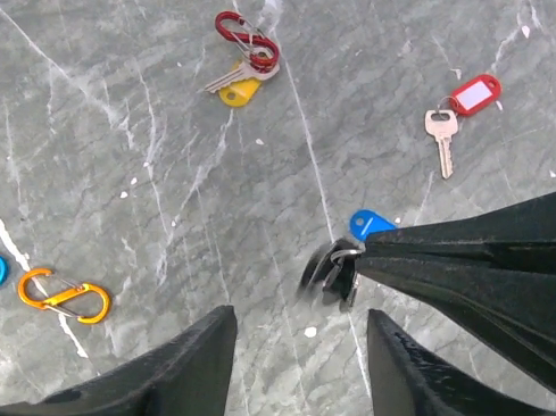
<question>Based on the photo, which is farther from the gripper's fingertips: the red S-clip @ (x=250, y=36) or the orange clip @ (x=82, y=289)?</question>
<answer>The red S-clip.</answer>
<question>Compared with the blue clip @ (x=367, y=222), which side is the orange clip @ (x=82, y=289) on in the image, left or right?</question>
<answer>Left.</answer>
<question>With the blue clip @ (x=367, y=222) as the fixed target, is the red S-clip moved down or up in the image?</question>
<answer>Down.</answer>
